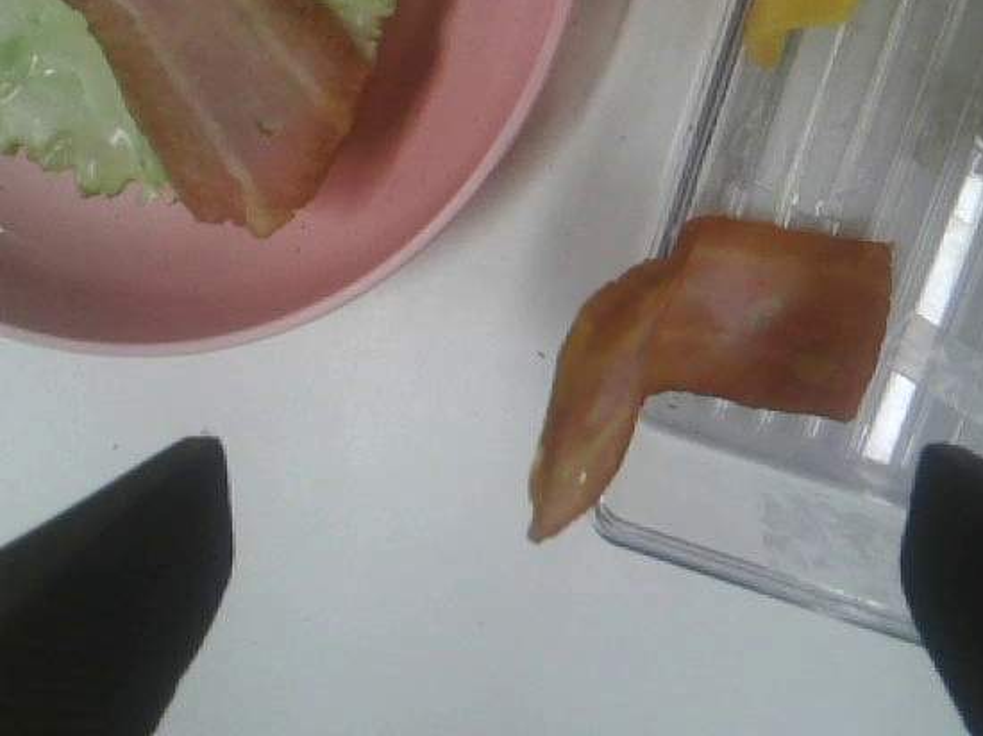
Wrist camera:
Prompt: To centre the bacon strip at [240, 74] in the photo, should the camera be panned right or left?
Response: left

Prompt: Hit the pink plate at [100, 276] from its left side, as seen in the image: would it move toward the picture's middle?
Response: yes

Prompt: Should someone who says the bacon strip appears right of the gripper in the wrist camera view be corrected?
Response: yes

Prompt: Compared with the spot now at the image centre, does the pink plate at [100, 276] slip out of the picture later or earlier when the camera turns left?
Response: later

